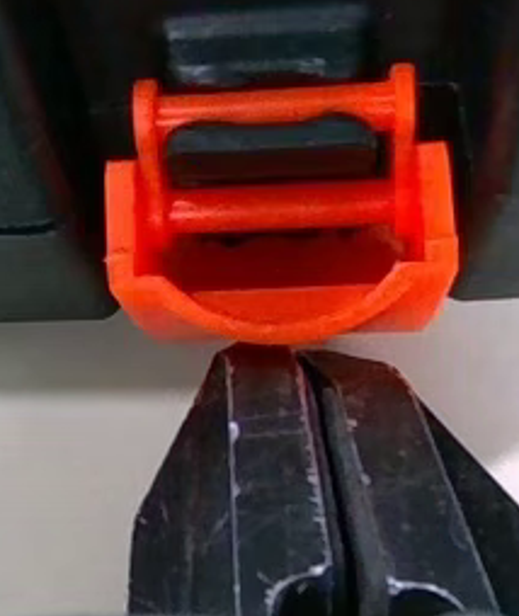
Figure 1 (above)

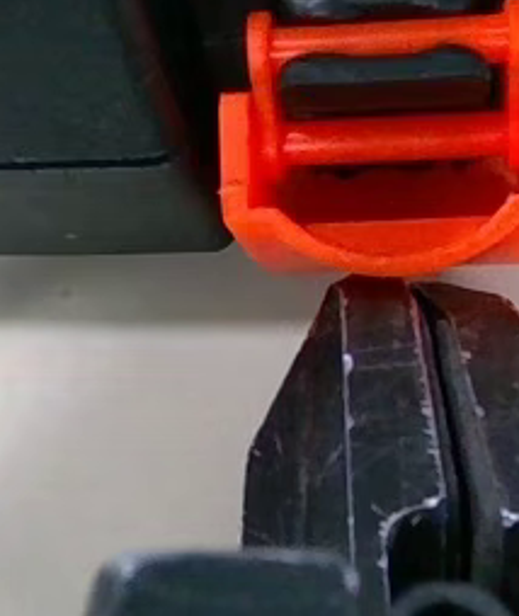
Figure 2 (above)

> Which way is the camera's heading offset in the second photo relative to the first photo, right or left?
left
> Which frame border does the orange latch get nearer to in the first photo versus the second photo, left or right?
left
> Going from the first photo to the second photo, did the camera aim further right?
no
